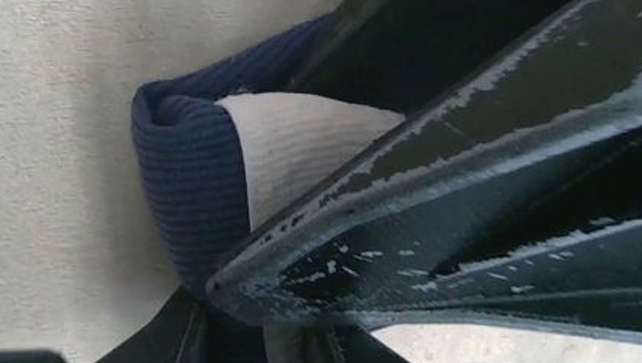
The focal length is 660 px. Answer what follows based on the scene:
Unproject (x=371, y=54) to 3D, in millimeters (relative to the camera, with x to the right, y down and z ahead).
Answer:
(10, -25, 127)

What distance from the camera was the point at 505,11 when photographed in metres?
0.127

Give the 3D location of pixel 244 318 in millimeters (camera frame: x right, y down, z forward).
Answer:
(-13, 23, 112)

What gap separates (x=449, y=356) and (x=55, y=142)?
13.2cm

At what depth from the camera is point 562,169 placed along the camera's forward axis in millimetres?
95

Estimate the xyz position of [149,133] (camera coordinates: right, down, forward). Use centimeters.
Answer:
(-3.0, -0.8, 11.3)

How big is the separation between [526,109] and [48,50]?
9.0cm

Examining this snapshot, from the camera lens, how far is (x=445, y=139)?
0.090m

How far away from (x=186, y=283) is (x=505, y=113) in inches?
2.52

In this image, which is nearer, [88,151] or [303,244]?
[303,244]

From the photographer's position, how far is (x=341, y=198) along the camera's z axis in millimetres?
99

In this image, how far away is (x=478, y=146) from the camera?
0.085 metres

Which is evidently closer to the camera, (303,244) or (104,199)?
(303,244)

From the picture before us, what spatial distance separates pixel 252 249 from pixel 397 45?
0.163ft

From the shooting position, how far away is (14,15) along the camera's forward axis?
0.386 ft

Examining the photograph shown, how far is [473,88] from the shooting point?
91 millimetres

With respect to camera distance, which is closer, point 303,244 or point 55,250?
point 303,244

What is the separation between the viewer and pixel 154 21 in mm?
129

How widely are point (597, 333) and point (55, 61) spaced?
11.0 cm

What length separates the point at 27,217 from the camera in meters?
0.135
